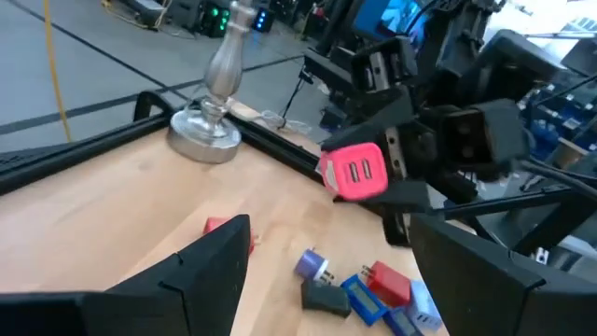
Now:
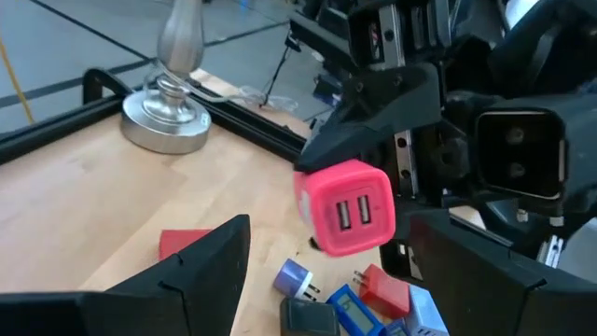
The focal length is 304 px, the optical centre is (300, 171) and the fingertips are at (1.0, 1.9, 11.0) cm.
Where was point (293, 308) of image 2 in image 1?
[312, 287]
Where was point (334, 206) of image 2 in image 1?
[347, 166]
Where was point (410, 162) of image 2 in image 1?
[399, 154]
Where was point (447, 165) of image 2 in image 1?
[423, 152]
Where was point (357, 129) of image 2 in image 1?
[360, 126]
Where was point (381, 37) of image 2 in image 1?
[373, 72]
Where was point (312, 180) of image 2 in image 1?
[332, 153]
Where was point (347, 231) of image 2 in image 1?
[357, 183]
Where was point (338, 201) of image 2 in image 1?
[349, 162]
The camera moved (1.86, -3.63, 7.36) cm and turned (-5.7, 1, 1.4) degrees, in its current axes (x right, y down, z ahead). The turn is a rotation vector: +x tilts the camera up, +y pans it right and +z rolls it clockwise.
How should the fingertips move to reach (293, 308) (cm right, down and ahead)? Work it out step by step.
Match in image 1: (312, 287)
Lens distortion: small
Corrected for the turn = (312, 287) rotated by (5.7, -1, -1.4) degrees = (309, 253)
Disparity in y = 253 - 308 = -55 px
Pixels from centre = 253 - 171 = 82 px
Depth = (focal length * move down - pixels from centre * move ahead) / disparity = (304 * (-3.63) - 82 * 7.36) / (-55) = (-1103.52 - 603.52) / (-55) = -1707.04 / (-55) = 31.0 cm
Right of the camera: about -0.8 cm
Down from the camera: about 14.1 cm
From the fingertips = (right, down, depth) - fingertips = (-0.8, 14.1, 31.0) - (1.0, 1.9, 11.0) = (-1.8, 12.2, 20.0) cm
Between the fingers? no
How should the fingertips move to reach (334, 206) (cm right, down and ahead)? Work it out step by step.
Match in image 1: (347, 166)
Lens distortion: small
Corrected for the turn = (347, 166) rotated by (5.7, -1, -1.4) degrees = (341, 135)
Disparity in y = 135 - 206 = -71 px
Pixels from centre = 135 - 171 = -36 px
Depth = (focal length * move down - pixels from centre * move ahead) / disparity = (304 * (-3.63) - (-36) * 7.36) / (-71) = (-1103.52 - (-264.96)) / (-71) = -838.56 / (-71) = 11.8 cm
Right of the camera = (x - centre x) * depth / focal length = (334 - 300) * 11.8 / 304 = 1.3 cm
Down from the camera = (y - centre y) * depth / focal length = (206 - 171) * 11.8 / 304 = 1.4 cm
From the fingertips = (right, down, depth) - fingertips = (1.3, 1.4, 11.8) - (1.0, 1.9, 11.0) = (0.3, -0.5, 0.8) cm
Between the fingers? maybe
